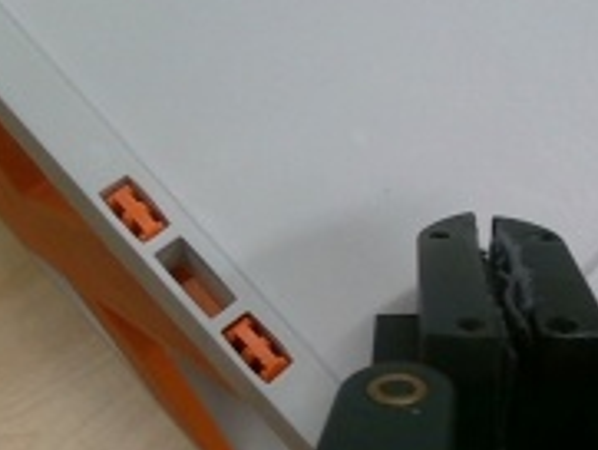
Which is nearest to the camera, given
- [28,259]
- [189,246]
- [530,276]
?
[530,276]

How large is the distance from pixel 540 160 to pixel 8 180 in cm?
11.5

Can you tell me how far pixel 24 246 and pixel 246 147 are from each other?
190 millimetres

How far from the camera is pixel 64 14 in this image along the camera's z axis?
122 mm

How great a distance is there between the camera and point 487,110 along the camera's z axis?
12.5 cm

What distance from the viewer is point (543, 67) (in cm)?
13.0

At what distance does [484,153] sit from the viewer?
0.121 metres

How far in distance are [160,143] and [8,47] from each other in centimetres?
2.6

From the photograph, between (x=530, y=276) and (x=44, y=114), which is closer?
(x=530, y=276)

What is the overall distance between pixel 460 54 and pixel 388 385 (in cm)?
7.6

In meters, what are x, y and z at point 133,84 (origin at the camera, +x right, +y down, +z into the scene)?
(-0.025, -0.022, 0.118)

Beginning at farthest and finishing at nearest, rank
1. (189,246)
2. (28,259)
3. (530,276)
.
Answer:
(28,259) → (189,246) → (530,276)

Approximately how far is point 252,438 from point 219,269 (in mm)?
162

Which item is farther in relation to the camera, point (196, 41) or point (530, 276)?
point (196, 41)

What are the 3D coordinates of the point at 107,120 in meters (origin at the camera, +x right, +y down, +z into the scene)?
(-0.028, -0.015, 0.114)

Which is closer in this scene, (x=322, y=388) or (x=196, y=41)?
(x=322, y=388)

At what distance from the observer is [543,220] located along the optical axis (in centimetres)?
11.7

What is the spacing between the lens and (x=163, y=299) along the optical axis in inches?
4.28

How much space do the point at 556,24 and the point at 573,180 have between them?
3.3cm

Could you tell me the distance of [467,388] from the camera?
0.247ft

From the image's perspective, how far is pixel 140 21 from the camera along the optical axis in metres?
0.123

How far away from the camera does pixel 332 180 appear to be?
115 millimetres

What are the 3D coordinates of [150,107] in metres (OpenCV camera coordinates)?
(-0.022, -0.018, 0.117)
